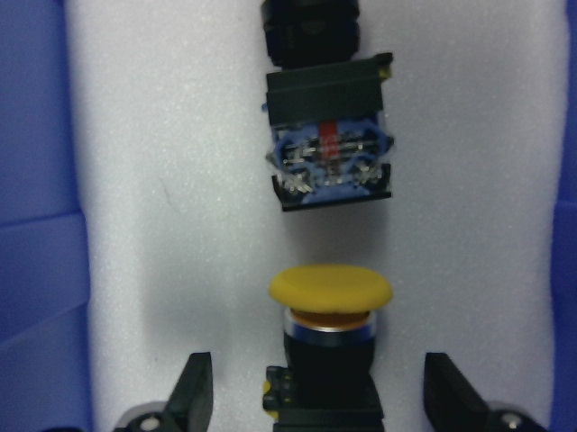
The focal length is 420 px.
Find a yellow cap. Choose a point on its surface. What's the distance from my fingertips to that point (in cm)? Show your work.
Where the fingertips would meet: pixel (323, 367), depth ≈ 16.0 cm
Yellow cap: pixel (321, 288), depth ≈ 13.3 cm
Ahead = object depth − fingertip depth = 13.3 − 16.0 = -2.7 cm
Right of the fingertips ≈ -0.3 cm
Down from the fingertips ≈ -3.5 cm
Distance = √(ahead² + right² + down²) = √((-2.7)² + (-0.3)² + (-3.5)²) = 4.4 cm
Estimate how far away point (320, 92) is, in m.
0.12
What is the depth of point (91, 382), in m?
0.16
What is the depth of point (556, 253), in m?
0.15
